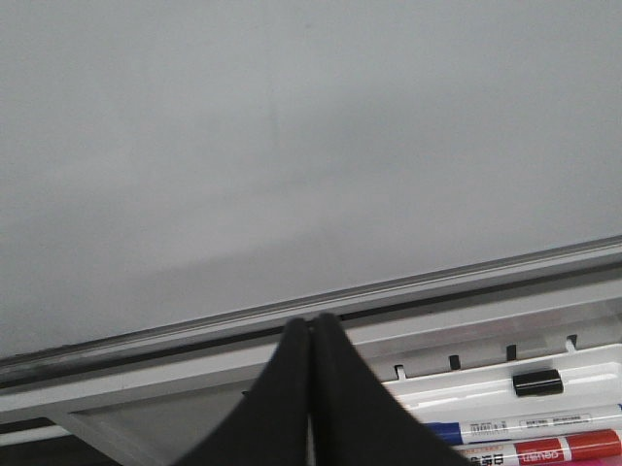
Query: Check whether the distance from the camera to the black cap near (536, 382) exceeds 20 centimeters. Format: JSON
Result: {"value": true}
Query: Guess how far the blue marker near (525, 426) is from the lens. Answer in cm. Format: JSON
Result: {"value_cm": 32.1}
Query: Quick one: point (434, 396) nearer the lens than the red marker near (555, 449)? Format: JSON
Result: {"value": false}
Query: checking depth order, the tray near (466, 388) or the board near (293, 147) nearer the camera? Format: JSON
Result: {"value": "board"}
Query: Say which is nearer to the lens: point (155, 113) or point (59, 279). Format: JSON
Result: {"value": "point (155, 113)"}
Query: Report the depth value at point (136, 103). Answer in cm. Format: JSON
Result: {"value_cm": 19.2}
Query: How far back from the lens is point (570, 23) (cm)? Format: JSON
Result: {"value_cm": 19.0}
